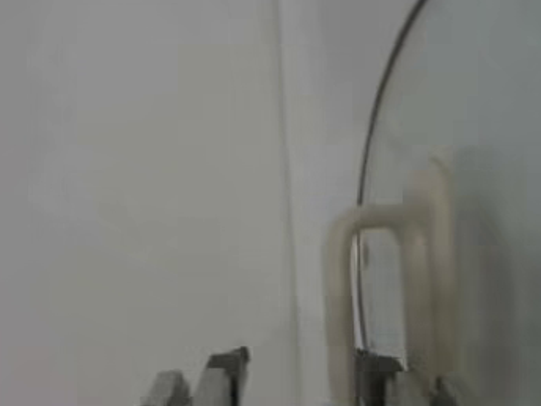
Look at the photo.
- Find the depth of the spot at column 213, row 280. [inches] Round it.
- ~21 inches
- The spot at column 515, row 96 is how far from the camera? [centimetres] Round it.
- ~21 centimetres
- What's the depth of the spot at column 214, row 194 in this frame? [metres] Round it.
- ~0.54 metres
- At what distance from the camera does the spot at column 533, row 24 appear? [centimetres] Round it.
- ~20 centimetres
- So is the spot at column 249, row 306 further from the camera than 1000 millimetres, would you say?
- no
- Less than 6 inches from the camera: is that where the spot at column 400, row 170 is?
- no
